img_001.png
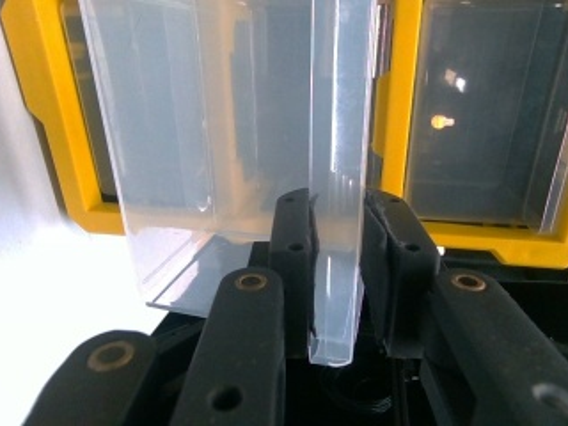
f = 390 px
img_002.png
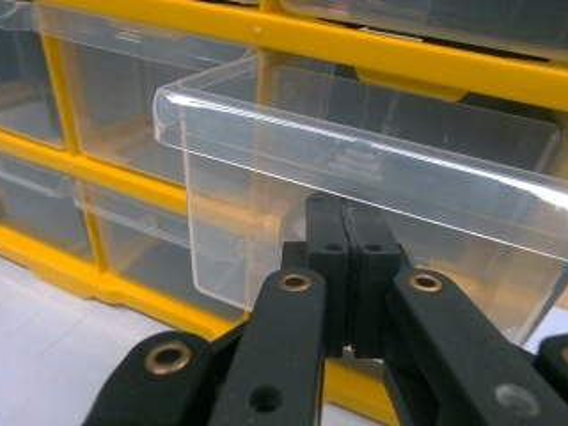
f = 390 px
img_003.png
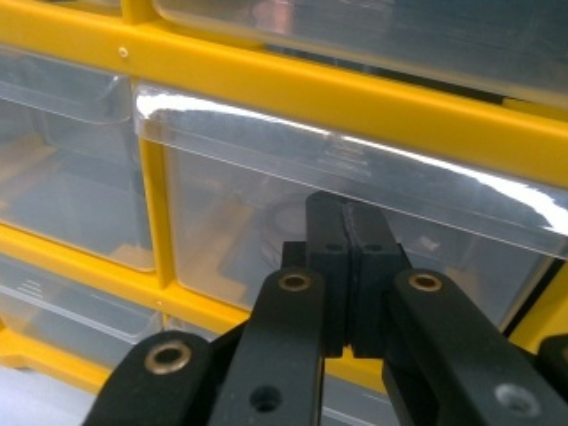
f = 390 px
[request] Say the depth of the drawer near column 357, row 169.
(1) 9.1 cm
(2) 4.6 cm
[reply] 1
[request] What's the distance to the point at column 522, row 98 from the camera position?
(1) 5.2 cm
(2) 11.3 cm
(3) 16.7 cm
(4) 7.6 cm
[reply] 4
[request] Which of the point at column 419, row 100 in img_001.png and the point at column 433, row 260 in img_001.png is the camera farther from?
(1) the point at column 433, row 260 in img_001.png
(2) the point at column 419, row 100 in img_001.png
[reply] 2
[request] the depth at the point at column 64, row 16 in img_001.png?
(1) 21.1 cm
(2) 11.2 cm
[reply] 1
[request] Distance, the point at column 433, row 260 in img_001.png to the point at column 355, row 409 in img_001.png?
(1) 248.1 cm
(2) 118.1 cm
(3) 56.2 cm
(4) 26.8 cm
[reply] 2
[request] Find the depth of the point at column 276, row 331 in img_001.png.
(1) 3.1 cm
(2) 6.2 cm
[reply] 2
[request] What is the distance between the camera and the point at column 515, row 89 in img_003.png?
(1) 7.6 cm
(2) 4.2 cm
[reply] 1
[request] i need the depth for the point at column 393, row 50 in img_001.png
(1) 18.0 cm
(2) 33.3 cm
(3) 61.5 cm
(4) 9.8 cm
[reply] 1
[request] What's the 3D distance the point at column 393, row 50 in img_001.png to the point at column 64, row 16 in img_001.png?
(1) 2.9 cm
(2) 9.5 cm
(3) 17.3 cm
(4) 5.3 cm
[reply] 3
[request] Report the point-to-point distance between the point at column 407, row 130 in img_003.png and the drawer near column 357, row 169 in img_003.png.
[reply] 1.5 cm
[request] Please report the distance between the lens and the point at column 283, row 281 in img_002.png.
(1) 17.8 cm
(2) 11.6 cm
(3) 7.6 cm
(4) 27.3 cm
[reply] 3
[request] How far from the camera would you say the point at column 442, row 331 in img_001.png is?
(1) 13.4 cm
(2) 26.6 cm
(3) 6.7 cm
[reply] 3
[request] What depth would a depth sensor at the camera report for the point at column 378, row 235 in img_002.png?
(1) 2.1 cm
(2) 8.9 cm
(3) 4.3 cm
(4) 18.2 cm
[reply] 2
